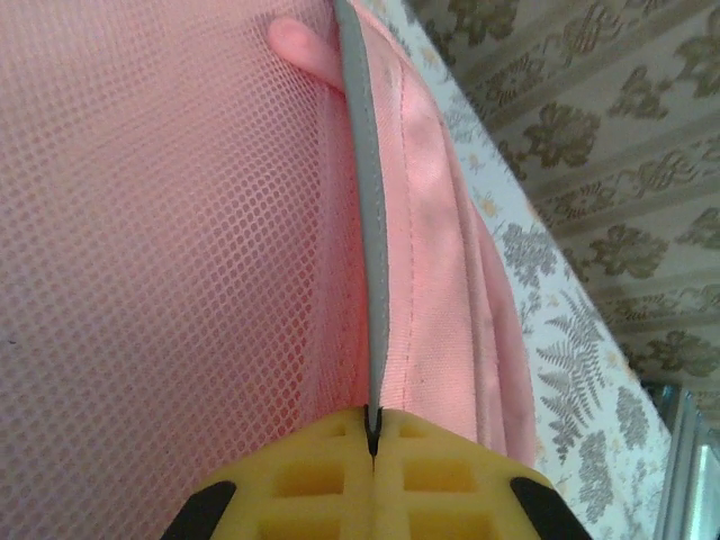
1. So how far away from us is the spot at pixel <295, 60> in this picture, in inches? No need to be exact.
6
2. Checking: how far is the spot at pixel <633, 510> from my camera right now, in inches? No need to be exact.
15
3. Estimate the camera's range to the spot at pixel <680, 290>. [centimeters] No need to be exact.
44
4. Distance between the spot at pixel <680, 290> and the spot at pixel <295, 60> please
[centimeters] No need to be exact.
46
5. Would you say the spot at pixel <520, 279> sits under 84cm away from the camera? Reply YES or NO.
YES
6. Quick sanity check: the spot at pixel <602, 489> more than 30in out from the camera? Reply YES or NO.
NO
